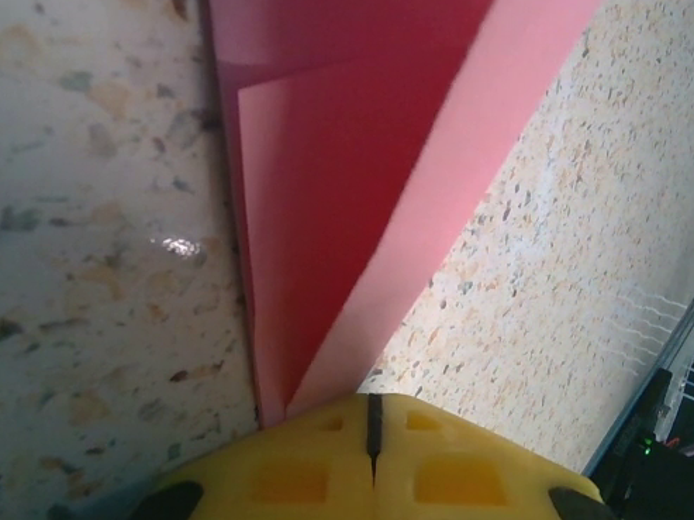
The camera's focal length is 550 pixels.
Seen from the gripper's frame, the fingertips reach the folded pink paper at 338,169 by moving 0.2 inches left, 2.0 inches up and 0.6 inches back.
